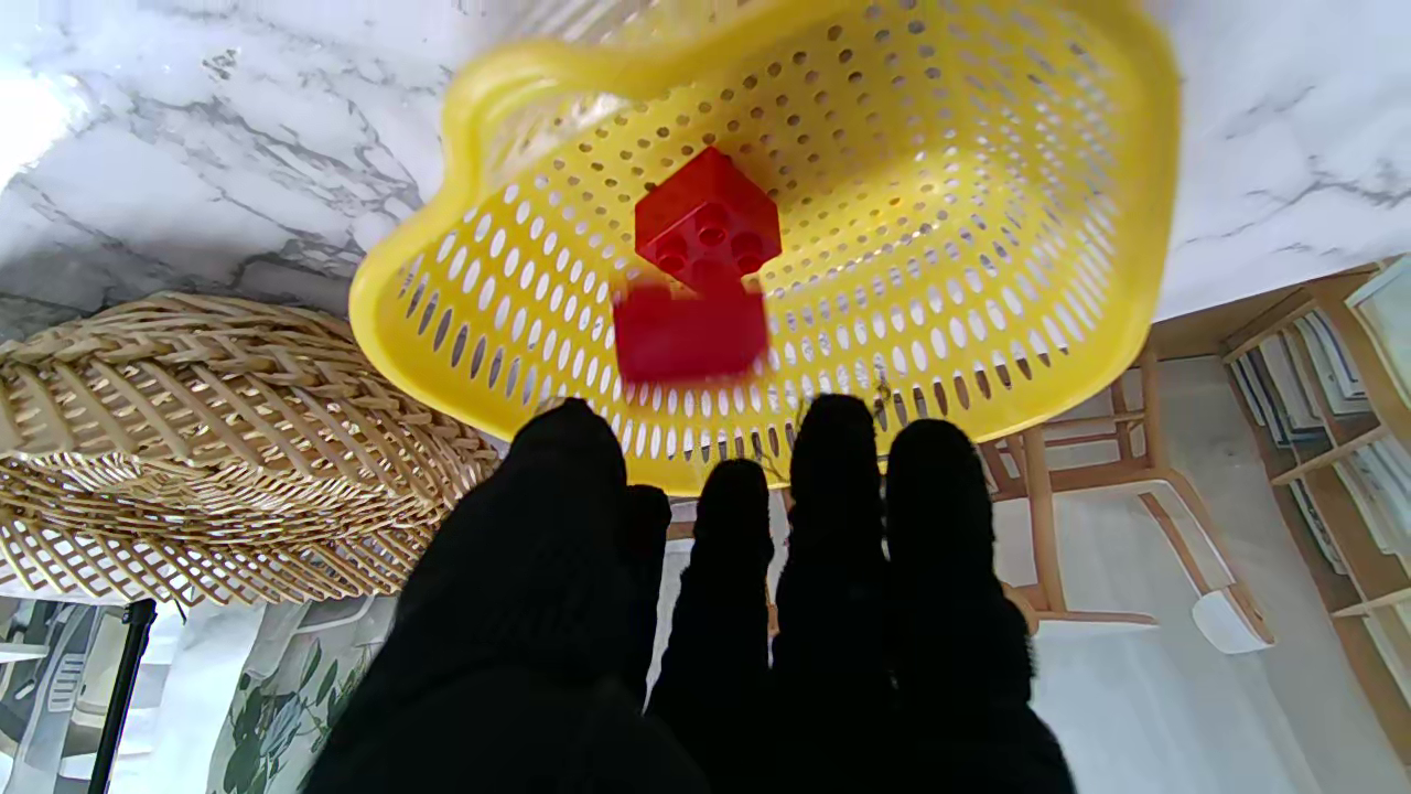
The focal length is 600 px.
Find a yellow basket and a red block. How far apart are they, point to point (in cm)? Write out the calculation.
Yellow basket: at (948, 128), depth: about 16.3 cm
Red block: at (708, 216), depth: about 16.4 cm
Offset across the image: about 7.0 cm
Depth offset = 16.4 - 16.3 = 0.1 cm
Straight-line distance = sqrt(offset across the image^2 + depth offset^2) = sqrt(7.0^2 + 0.1^2) = 7.0 cm
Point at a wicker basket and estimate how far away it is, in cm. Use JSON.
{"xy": [271, 459], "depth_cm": 19.3}
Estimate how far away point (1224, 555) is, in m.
0.510
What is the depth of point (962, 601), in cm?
10.0
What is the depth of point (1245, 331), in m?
0.587
